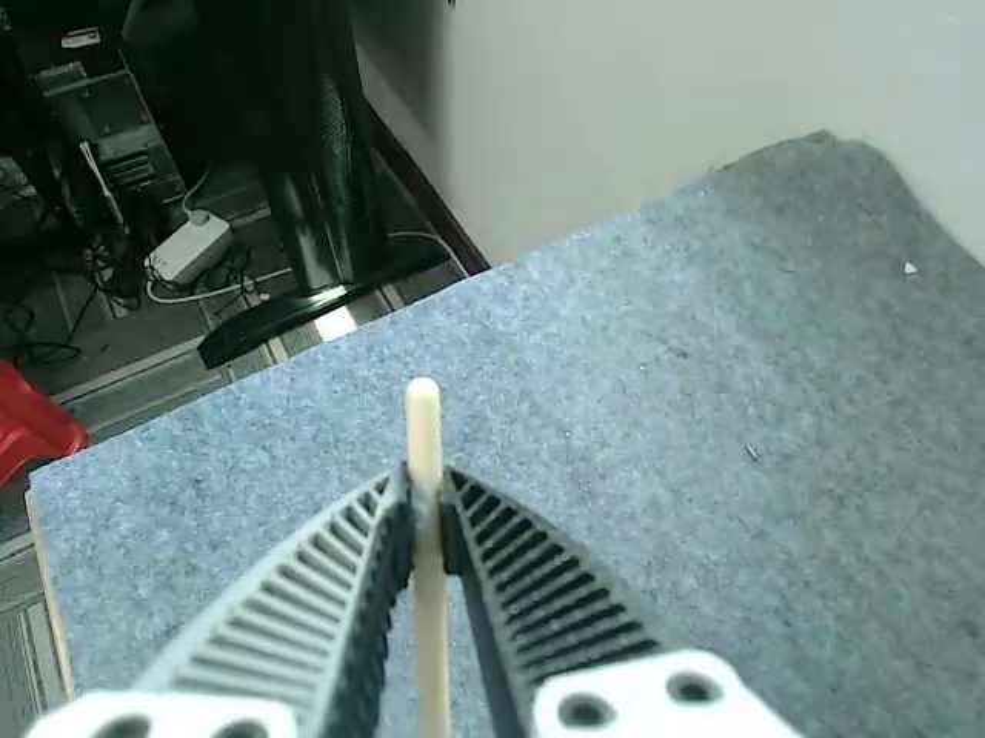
Q1. Which way should the camera turn, left or right, for the white power strip to still be visible after whatever is at the centre of the current view has left the frame?
A1. Left.

Q2. Ignoring the half of the frame that the white power strip is in, which half remains to look at, left or right?
A2. Right.

Q3. A vertical line starts at the photo's centre and slides sideways. To reach a side edge without ever crossing the black stand seen at (300,154), which way should it slide, left or right?
A3. Right.

Q4. Does the black stand seen at (300,154) come before or after the image centre in a right-to-left scan?
A4. After.

